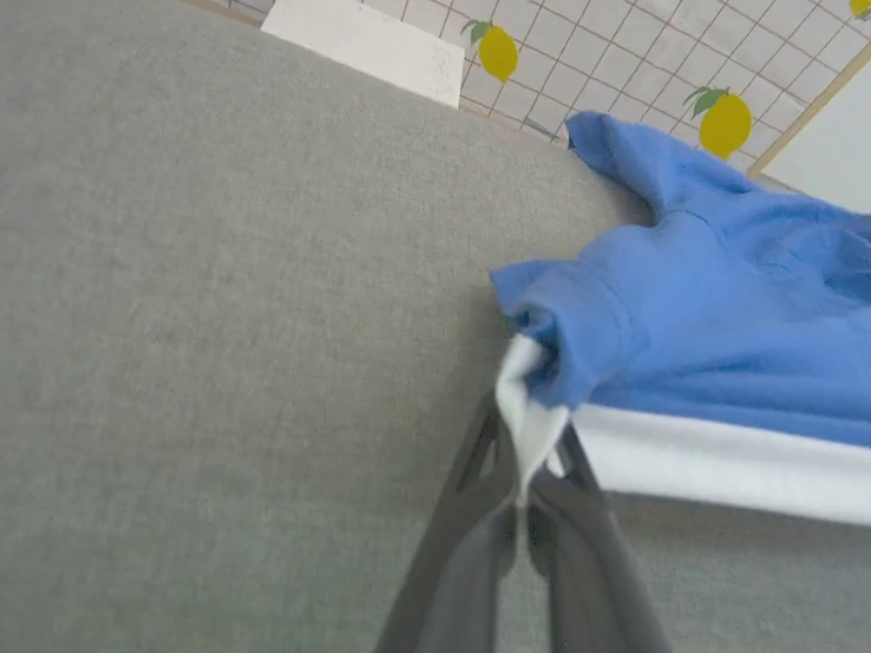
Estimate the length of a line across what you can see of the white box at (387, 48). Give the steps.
True size ≈ 22.3 cm
Opposite edges: (275, 1), (461, 79)
Size in the image = √((461 - 275)² + (79 - 1)²) = 202 px
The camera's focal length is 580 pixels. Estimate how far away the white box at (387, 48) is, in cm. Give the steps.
Distance = focal length · true size / size in the image = 580 · 22.3 / 202 = 64.0 cm
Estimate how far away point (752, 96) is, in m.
0.78
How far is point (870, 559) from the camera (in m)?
0.24
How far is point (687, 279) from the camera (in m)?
0.23
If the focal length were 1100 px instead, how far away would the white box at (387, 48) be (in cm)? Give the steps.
Distance = focal length · true size / size in the image = 1100 · 22.3 / 202 = 121.4 cm
